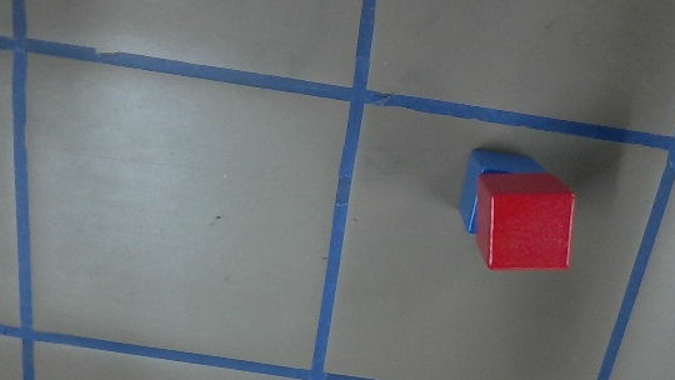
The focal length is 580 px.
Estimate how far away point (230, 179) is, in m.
0.442
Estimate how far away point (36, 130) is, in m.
0.435
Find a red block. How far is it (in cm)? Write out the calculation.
Pixel: (525, 209)
Endpoints: (525, 174), (525, 268)
Apparent size = 268 - 174 = 94 px
Real size ≈ 6.0 cm
Distance from the camera = focal length * real size / apparent size = 580 * 6.0 / 94 = 37.0 cm
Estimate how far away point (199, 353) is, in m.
0.490
